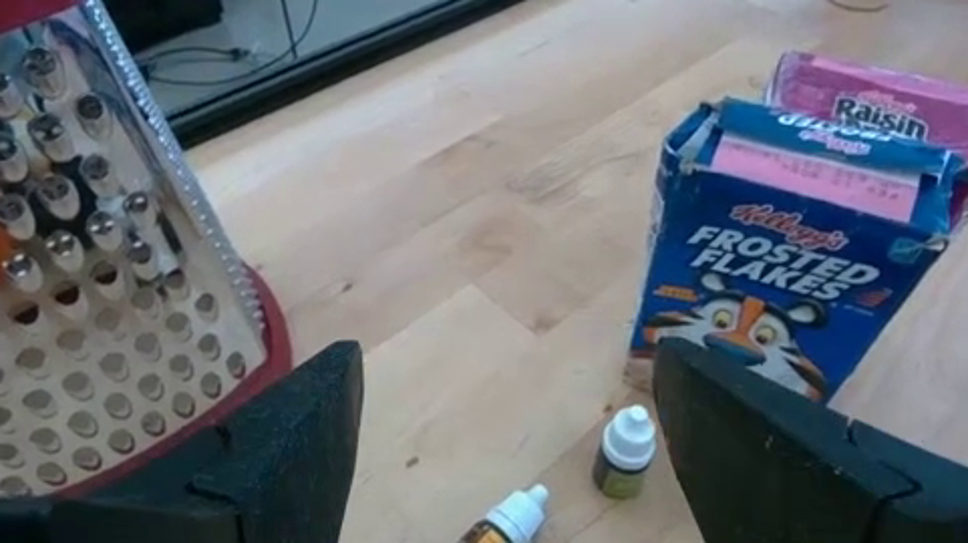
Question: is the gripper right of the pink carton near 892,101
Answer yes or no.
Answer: no

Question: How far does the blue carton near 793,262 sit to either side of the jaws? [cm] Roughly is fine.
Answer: right by 10 centimeters

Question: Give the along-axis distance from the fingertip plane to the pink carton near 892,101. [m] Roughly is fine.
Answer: 0.12 meters

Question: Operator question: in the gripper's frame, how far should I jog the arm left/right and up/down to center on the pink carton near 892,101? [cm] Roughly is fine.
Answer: right by 14 centimeters and up by 3 centimeters

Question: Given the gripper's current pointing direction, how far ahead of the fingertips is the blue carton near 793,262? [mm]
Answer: 89 millimeters

